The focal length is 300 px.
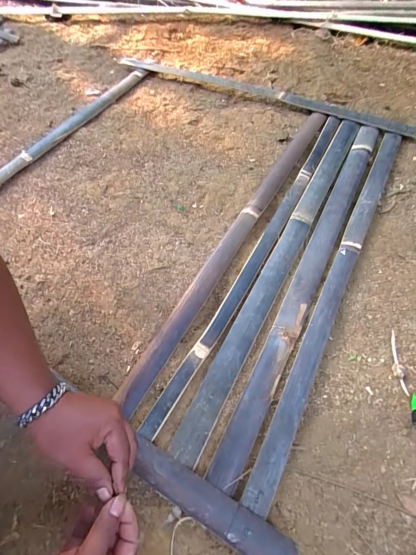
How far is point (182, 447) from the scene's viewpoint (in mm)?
416

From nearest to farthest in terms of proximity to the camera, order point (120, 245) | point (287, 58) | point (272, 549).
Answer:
point (272, 549), point (120, 245), point (287, 58)

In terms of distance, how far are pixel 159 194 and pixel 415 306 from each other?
0.543 meters

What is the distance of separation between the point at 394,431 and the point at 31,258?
0.683m

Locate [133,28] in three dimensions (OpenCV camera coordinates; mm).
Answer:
(-270, -905, 1090)

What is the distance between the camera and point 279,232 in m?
0.590

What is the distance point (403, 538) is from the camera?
1.209ft

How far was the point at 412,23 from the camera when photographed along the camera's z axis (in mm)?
1033

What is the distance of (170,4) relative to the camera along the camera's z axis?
1200 millimetres

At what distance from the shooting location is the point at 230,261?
1.863ft

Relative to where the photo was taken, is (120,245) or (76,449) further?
(120,245)

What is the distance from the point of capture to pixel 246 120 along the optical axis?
0.793 metres

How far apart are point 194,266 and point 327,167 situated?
0.382m

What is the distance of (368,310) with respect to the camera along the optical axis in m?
0.516

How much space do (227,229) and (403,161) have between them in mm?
441

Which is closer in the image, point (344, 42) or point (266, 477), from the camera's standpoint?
point (266, 477)

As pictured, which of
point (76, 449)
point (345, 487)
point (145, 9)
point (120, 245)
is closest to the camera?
point (76, 449)

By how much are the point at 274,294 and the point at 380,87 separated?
2.390 feet

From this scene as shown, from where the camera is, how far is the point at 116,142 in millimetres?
762

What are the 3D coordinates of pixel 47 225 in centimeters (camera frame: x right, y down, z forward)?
(-33.8, -11.1, 63.2)

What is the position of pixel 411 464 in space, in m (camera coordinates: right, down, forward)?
(0.276, 0.253, 0.406)

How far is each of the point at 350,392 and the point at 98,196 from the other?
61.6cm

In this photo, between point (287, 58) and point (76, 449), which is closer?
point (76, 449)
